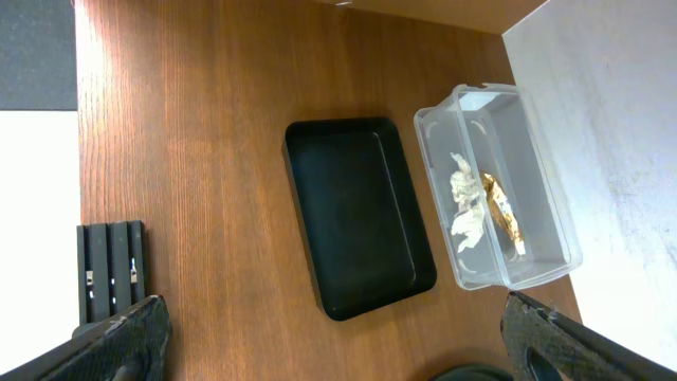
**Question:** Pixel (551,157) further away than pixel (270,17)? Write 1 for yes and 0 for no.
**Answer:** 1

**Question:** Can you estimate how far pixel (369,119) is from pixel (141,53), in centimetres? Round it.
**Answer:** 33cm

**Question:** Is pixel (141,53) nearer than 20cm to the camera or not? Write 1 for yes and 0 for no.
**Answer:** 0

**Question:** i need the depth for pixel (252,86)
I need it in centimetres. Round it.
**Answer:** 50cm

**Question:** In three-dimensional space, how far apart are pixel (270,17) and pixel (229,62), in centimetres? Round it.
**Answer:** 11cm

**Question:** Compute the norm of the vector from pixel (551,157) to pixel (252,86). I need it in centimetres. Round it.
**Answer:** 62cm

